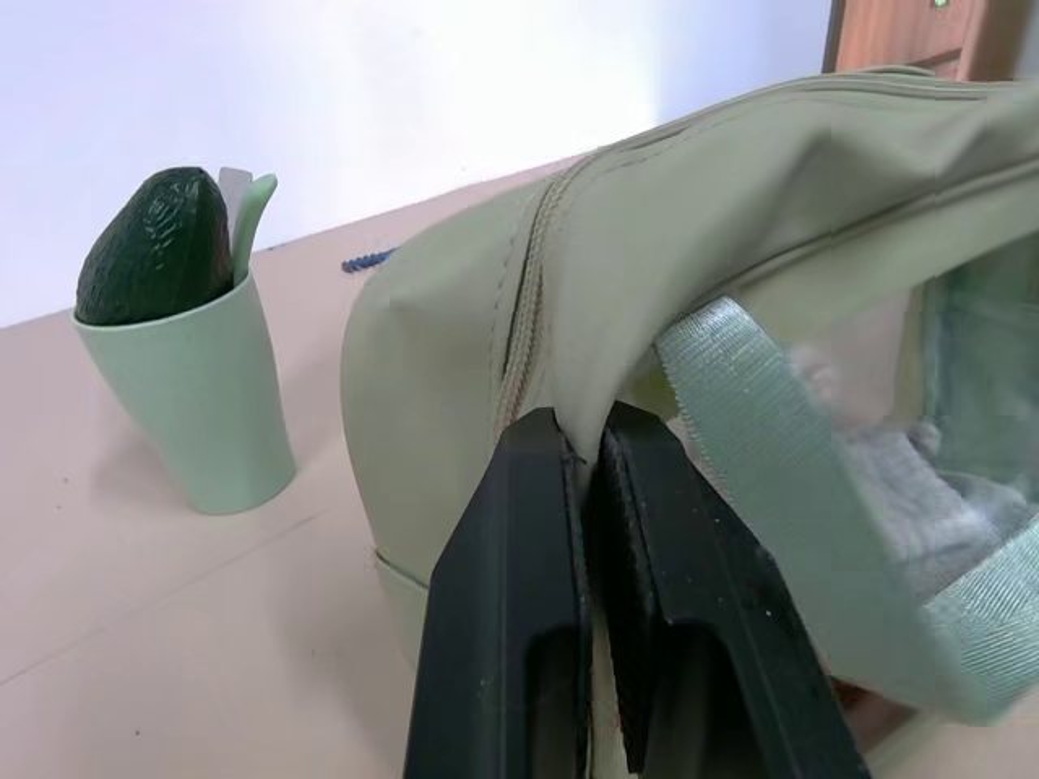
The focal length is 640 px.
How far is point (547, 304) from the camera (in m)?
0.105
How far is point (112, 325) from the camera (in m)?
0.256
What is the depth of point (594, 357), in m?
0.091
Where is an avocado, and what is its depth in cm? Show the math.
Pixel: (155, 244)
Opposite edges: (145, 181), (155, 319)
Span in pixels = √((155 − 145)² + (319 − 181)²) = 138 px
True span ≈ 5.3 cm
Distance from the camera = focal length × true span ÷ span in pixels = 640 × 5.3 ÷ 138 = 24.6 cm
